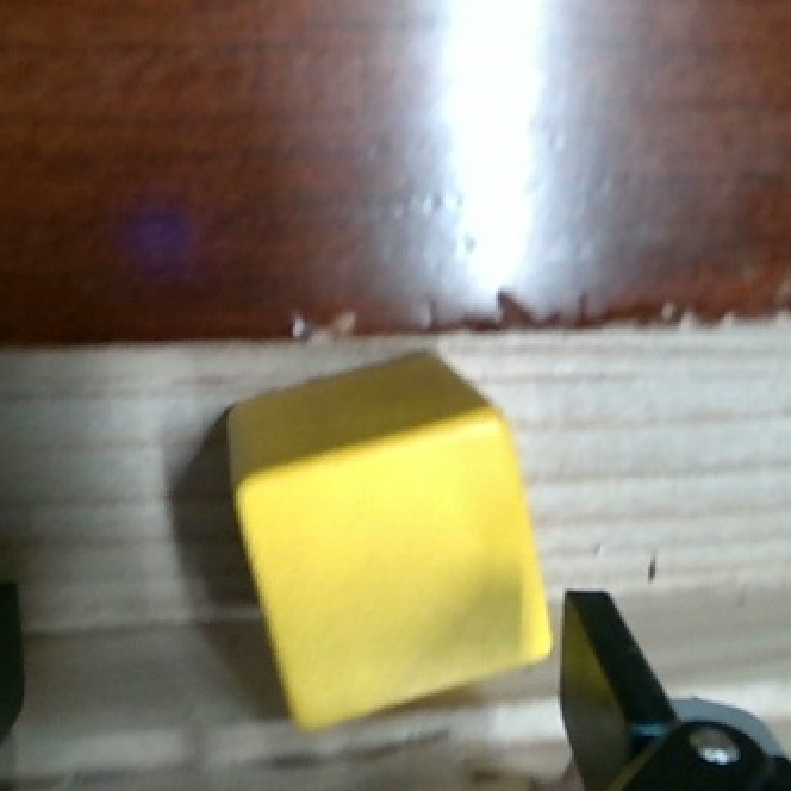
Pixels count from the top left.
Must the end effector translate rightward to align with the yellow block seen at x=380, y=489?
yep

